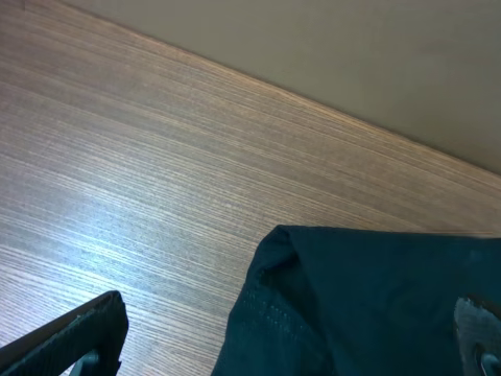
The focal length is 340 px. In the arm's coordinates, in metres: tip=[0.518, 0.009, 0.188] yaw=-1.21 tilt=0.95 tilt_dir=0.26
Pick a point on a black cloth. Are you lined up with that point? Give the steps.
Black cloth: at (341, 311)
Going straight down, the gripper lands at: (259, 341)
Error right in the image ≈ 0.053 m
Error up in the image ≈ 0.018 m
Image right, in the arm's axes = (cos(yaw), sin(yaw)) = (cos(-1.21), sin(-1.21)) = (0.353, -0.936)
Image up, in the arm's axes = (-sin(yaw), cos(yaw)) = (0.936, 0.353)
Move = error right × image right + error up × image up = 0.053 × (0.353, -0.936) + 0.018 × (0.936, 0.353) = (0.036, -0.043) m
Target = tip + move = (0.518, 0.009) + (0.036, -0.043) = (0.554, -0.034) m
Distance to move = √(0.036² + (-0.043)²) = 0.056 m
Lined up (within 0.02 m)? 0.056 ≥ 0.02, so no
